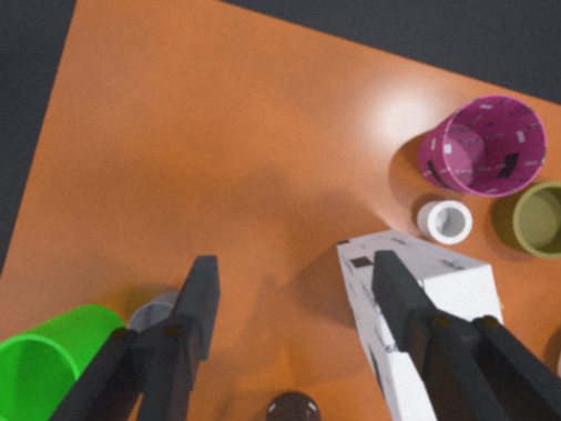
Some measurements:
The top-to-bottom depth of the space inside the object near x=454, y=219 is 3.1 cm.
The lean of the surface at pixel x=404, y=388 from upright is 90 degrees.
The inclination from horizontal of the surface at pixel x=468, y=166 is 0 degrees.
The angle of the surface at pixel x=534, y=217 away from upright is 90 degrees.
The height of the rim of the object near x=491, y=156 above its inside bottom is 7.5 cm.
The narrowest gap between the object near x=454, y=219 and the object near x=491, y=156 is 0.8 cm.
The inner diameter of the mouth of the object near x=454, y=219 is 2.6 cm.
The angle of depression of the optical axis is 86 degrees.
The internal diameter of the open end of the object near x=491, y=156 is 7.1 cm.
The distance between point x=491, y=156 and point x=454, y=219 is 6.4 cm.
